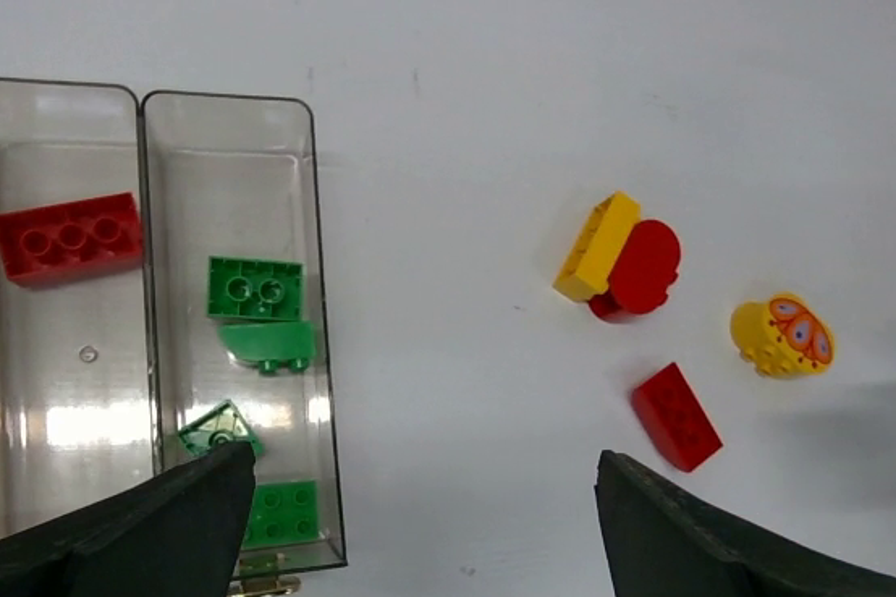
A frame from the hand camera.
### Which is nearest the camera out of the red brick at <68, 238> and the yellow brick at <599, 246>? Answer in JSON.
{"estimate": "red brick"}

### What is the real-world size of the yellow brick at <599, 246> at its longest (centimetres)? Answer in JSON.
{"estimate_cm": 7.1}

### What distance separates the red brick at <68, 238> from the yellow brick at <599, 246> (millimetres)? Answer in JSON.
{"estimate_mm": 285}

